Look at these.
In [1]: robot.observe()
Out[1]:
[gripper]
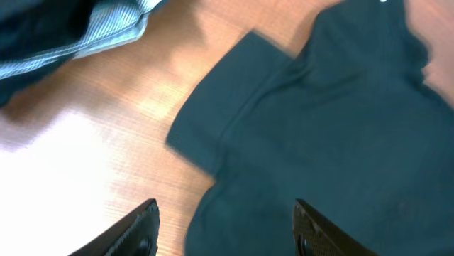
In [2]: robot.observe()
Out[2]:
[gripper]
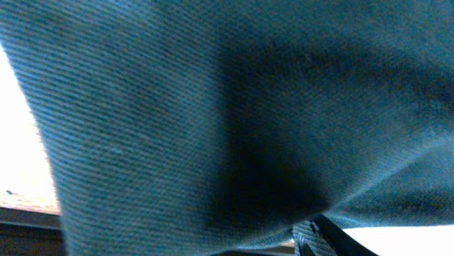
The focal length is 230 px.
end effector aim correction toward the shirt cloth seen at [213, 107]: 0.1 inches to the left / 1.9 inches up
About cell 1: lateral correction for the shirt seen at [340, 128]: right
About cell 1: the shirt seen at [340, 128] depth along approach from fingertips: 8.8 inches
